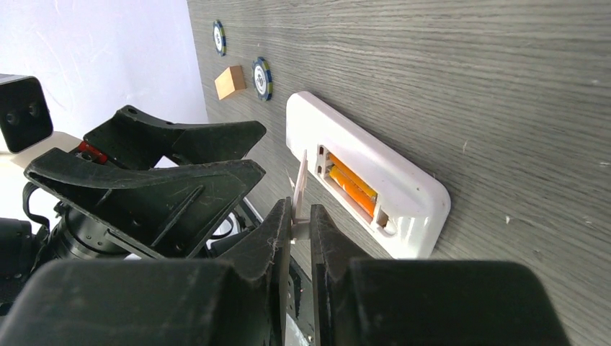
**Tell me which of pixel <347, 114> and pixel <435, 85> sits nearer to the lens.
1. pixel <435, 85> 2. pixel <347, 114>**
1. pixel <435, 85>

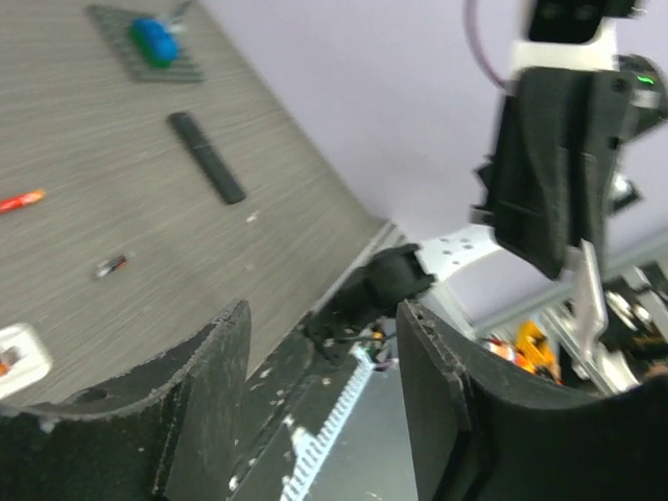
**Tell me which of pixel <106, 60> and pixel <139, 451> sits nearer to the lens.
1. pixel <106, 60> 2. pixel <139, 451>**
2. pixel <139, 451>

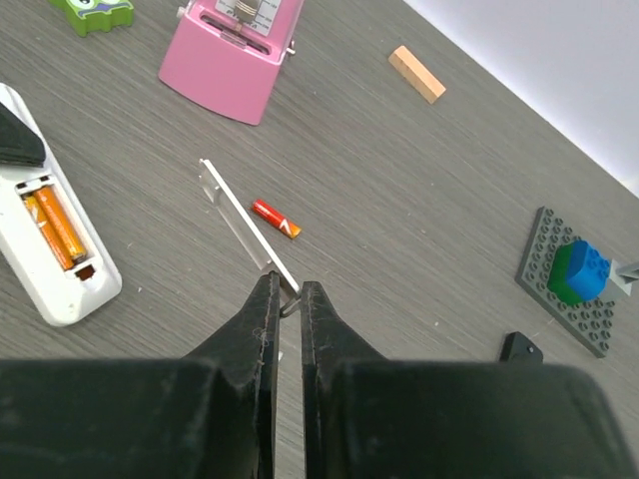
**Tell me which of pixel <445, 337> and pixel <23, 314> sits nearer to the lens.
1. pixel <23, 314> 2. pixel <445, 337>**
1. pixel <23, 314>

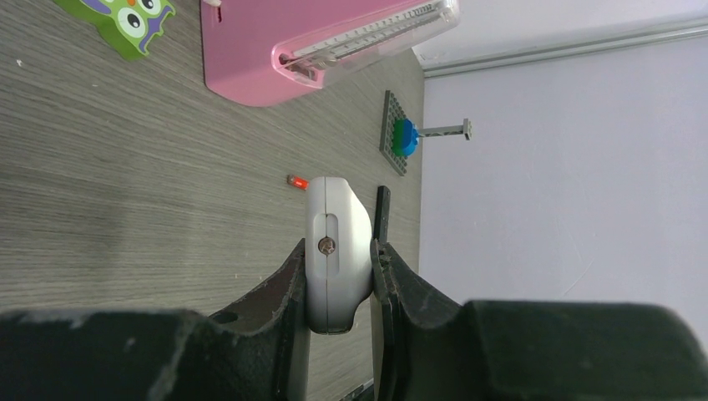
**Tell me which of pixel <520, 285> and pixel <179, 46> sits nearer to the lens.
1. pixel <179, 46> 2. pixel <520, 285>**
1. pixel <179, 46>

